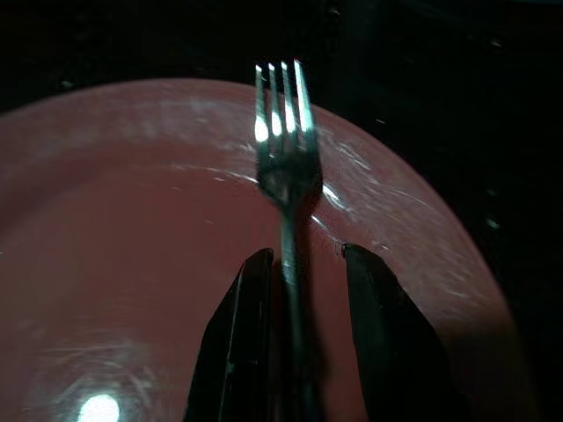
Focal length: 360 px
In the real scene, the fork at (283, 149) and the plate at (133, 265) are separated by 2.5 inches, point to point.
Along the camera's viewing axis, the spot at (406, 206) is 4.4 inches out.
The plate at (133, 265) lies at roughly 4.5 inches from the camera.
Between the spot at (82, 358) and the fork at (283, 149), the lens is nearest to the spot at (82, 358).
